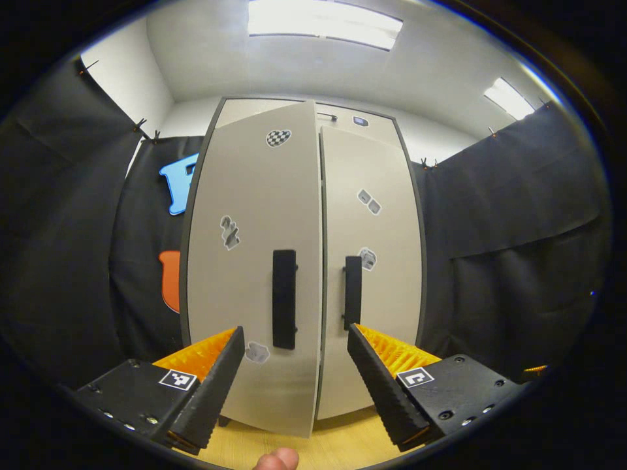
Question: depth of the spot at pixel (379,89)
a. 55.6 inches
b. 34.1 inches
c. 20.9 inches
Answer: a.

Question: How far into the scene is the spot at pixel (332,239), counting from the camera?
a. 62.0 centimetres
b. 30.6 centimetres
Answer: b.

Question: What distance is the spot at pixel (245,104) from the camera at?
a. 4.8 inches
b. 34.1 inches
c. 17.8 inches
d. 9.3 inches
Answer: c.

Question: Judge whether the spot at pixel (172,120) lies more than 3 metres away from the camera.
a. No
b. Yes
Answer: a.

